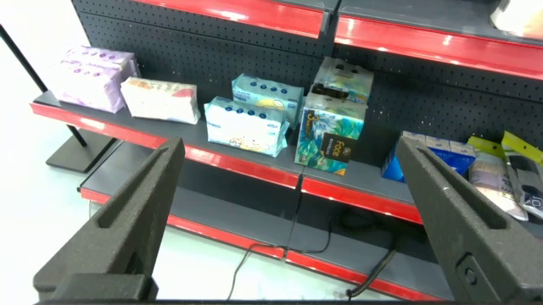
How far away does the spot at pixel (354,124) sit from the point where this was shot? Round it. Say it as you would aloud. Answer: Fifty-nine centimetres
Tell me the distance from the viewpoint to the spot at pixel (51,224). Round it. Say it as you would aloud. Answer: One hundred eleven centimetres
The spot at pixel (344,260) — depth? Round it. Say it as you would aloud. Answer: Ninety-six centimetres
If I drew a straight line from the spot at pixel (288,211) to the spot at pixel (145,85), how long would it be? Round it. Say it as you would aloud. Answer: Sixty-five centimetres
